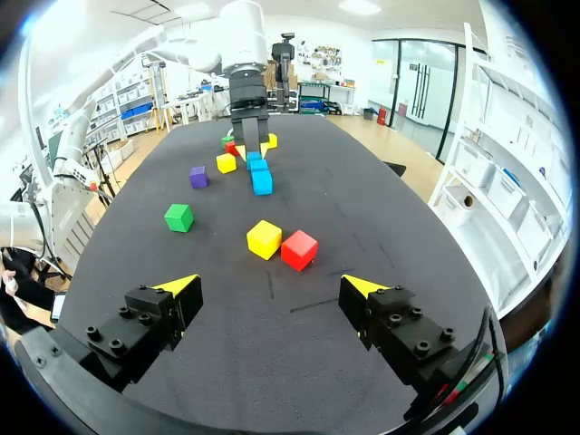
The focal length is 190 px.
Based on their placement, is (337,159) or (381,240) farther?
(337,159)

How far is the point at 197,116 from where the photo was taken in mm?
3306

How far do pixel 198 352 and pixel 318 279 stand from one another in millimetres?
154

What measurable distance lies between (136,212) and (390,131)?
464.1 cm

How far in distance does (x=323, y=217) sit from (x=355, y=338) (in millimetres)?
180

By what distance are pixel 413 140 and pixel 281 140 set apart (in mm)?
4243

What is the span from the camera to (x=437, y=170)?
87.94 inches

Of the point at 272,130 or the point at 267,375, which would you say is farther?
the point at 272,130

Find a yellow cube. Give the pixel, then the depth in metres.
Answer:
[264, 238], 0.215 metres

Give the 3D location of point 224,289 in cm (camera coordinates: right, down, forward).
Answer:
(-5.9, 8.8, 19.6)

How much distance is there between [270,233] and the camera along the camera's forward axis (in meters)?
0.221

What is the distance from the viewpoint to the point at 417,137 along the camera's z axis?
3.102m

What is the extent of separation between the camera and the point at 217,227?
0.269 meters

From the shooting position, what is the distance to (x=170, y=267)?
0.211 m

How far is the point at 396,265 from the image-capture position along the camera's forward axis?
216 millimetres

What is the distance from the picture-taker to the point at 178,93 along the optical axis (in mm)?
3101

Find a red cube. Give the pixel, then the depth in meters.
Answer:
[299,249], 0.203 meters

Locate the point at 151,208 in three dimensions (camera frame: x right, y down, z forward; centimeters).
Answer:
(-23.1, -0.4, 29.8)
